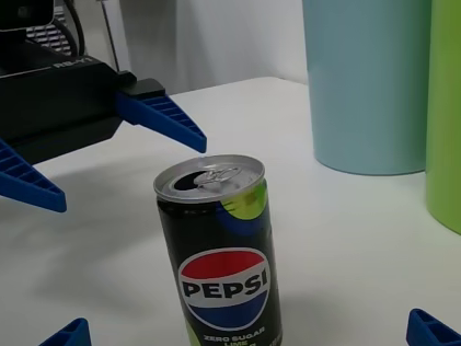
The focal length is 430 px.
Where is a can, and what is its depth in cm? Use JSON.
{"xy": [217, 227], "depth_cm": 18.3}
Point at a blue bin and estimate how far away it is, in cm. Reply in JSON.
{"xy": [366, 2], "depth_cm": 35.3}
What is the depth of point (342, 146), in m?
0.427
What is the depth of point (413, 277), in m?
0.275
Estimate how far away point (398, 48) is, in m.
0.362
